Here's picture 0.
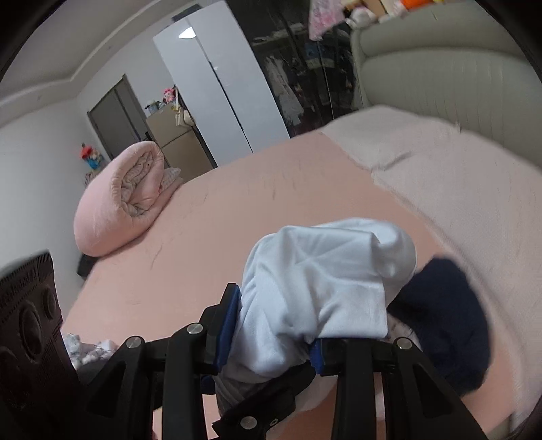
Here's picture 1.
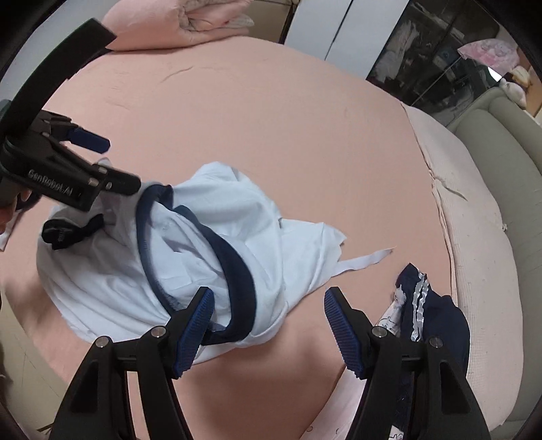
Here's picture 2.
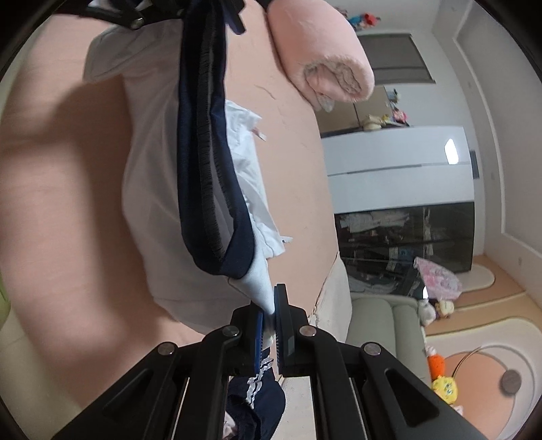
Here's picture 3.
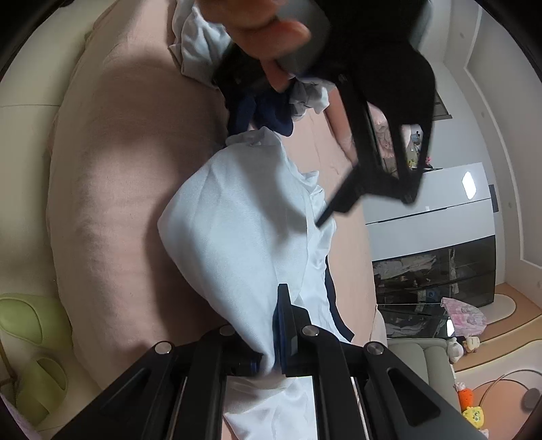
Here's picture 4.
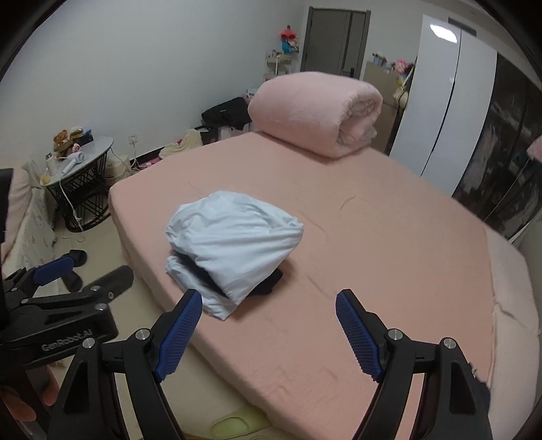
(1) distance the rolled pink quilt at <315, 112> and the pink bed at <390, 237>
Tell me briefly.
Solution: Approximately 63.9 cm.
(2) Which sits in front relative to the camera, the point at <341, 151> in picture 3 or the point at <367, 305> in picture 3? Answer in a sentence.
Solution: The point at <367, 305> in picture 3 is in front.
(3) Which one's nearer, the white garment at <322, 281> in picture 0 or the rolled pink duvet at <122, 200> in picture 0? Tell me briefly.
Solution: The white garment, by the look of it.
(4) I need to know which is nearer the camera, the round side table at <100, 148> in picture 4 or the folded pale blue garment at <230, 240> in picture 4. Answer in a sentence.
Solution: The folded pale blue garment is nearer the lens.
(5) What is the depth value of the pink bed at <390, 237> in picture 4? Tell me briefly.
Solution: Maybe 66.1 cm.
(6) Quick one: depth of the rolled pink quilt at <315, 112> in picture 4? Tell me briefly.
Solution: Depth: 82.8 cm.
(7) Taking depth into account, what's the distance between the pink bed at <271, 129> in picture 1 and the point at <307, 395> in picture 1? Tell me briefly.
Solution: Looks like 38.5 cm.
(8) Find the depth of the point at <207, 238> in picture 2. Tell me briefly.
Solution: Looks like 9.2 cm.
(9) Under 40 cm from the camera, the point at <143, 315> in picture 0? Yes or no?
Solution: no
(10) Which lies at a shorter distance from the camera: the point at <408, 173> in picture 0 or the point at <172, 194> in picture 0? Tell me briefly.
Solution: The point at <408, 173> in picture 0.
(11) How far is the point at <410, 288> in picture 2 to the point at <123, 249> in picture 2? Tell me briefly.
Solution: Just about 280.5 cm.
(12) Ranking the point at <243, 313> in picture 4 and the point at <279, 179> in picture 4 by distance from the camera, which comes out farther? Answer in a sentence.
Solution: My answer is the point at <279, 179> in picture 4.
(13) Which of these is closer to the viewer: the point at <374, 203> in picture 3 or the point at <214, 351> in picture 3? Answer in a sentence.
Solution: I'd say the point at <214, 351> in picture 3.
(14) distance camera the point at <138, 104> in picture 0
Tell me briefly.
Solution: About 191.4 cm from the camera.
